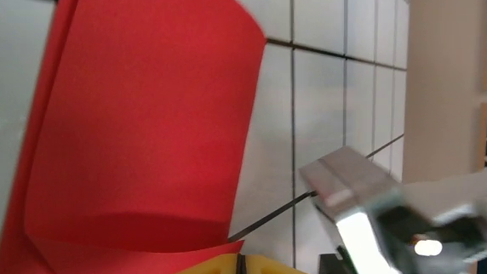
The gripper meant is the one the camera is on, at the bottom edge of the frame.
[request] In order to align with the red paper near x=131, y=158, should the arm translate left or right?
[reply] Left, I think.
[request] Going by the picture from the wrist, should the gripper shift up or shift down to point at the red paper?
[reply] Up from the camera's view.
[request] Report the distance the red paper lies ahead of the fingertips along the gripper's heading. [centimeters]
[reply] About 3 centimeters along the axis.
